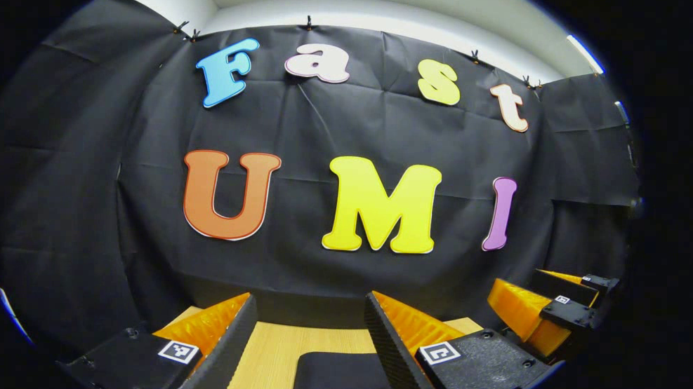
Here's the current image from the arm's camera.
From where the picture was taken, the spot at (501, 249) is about 36 cm away.
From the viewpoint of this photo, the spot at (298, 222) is 32 cm away.
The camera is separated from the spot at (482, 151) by 36 cm.
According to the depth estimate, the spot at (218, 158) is 31 cm from the camera.
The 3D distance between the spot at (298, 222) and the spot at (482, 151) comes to 36 cm.
